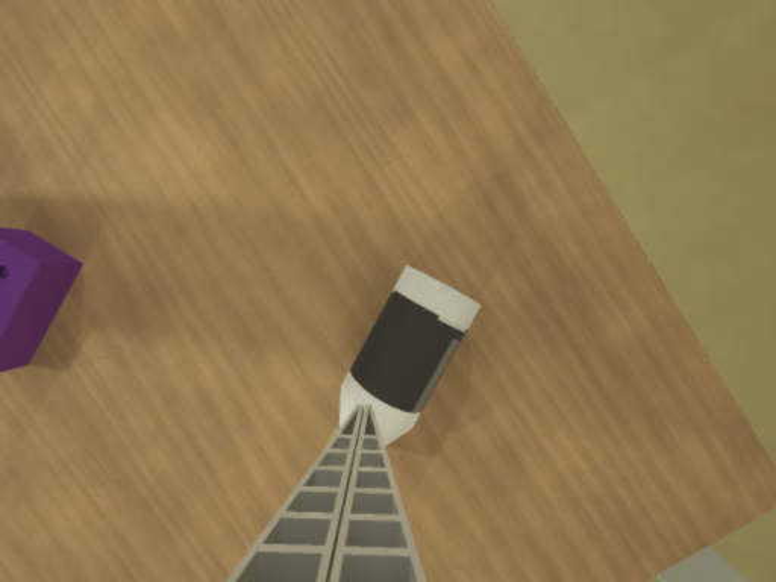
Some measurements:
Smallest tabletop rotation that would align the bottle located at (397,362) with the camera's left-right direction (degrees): 62
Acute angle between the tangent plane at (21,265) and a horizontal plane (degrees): 0
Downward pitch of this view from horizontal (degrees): 87
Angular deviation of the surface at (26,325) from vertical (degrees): 0
